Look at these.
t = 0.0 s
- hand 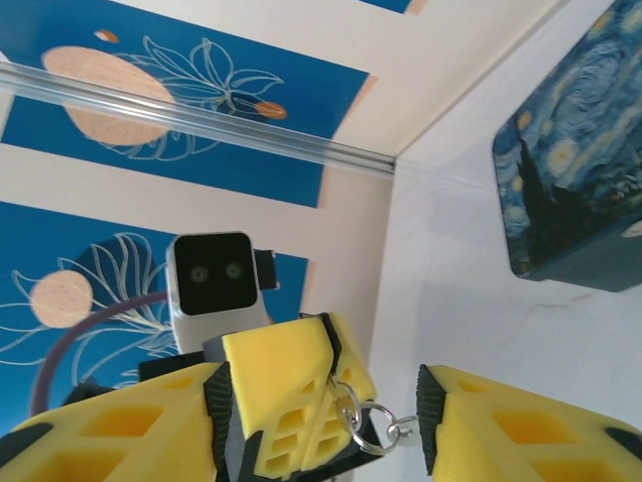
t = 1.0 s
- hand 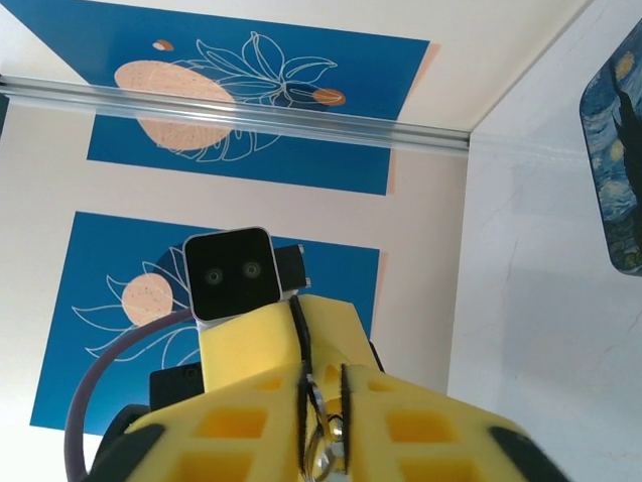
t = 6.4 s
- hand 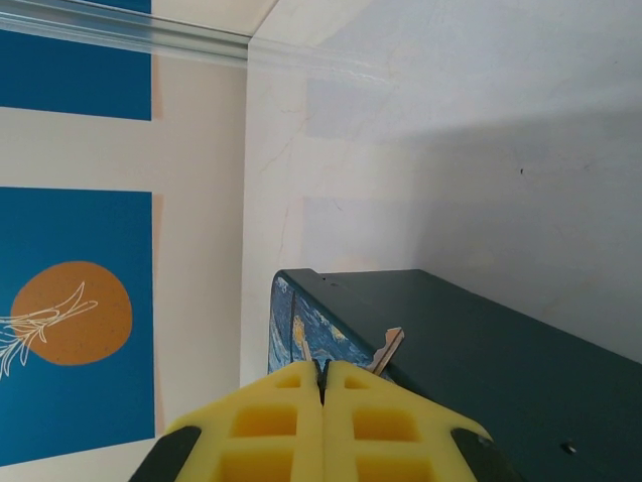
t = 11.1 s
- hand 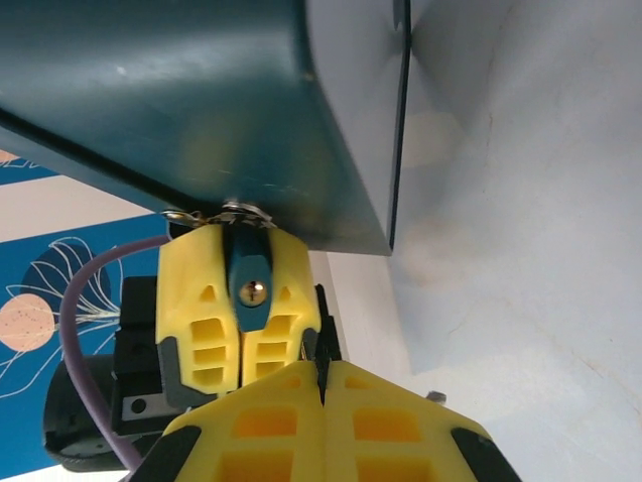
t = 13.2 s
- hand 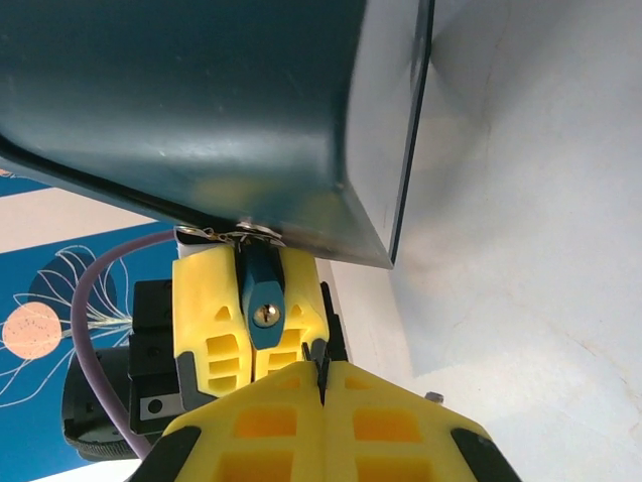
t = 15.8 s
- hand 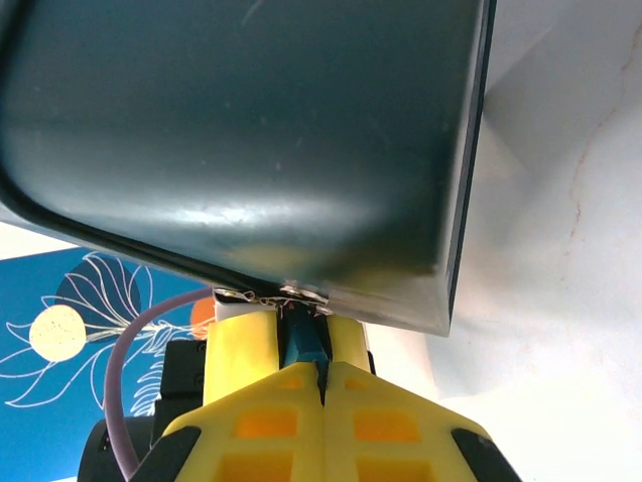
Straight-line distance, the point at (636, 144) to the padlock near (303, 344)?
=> 4.7 inches
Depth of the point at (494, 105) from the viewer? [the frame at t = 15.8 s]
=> 7.6 inches
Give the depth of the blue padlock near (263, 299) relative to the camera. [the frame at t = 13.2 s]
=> 4.5 inches
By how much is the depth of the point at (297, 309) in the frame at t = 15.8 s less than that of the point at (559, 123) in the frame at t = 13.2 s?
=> 1.2 inches
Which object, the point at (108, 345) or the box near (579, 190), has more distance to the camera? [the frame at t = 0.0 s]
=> the point at (108, 345)
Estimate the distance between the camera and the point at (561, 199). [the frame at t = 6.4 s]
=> 5.2 inches
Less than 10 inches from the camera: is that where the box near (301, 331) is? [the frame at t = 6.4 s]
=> yes
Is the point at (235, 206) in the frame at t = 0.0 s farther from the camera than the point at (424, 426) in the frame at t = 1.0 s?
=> yes
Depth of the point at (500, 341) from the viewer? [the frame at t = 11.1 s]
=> 7.3 inches
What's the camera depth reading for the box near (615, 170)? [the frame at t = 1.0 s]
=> 8.4 inches
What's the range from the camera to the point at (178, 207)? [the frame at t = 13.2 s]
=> 4.1 inches
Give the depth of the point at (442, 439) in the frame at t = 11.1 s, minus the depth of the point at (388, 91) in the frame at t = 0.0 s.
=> -22.0 inches
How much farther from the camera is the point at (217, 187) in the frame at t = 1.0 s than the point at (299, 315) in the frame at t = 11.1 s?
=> 25.8 inches
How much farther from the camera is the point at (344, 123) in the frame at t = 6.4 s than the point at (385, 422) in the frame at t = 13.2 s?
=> 8.3 inches
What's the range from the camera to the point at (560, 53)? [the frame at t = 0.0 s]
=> 14.8 inches
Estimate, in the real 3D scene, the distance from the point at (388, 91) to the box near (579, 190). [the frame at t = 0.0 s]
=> 17.7 inches
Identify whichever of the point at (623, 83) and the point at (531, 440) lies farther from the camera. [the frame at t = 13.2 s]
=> the point at (531, 440)
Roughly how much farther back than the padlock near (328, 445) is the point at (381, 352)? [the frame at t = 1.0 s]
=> 25.1 inches
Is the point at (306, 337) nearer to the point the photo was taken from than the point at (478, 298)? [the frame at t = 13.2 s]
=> yes
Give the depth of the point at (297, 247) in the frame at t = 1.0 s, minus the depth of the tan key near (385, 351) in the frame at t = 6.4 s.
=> 4.3 inches
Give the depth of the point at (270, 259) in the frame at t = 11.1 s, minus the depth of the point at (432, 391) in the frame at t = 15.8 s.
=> -10.1 inches
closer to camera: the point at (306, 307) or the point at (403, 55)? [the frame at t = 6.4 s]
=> the point at (306, 307)
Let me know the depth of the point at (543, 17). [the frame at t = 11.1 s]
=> 4.8 inches
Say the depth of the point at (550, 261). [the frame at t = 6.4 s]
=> 5.4 inches
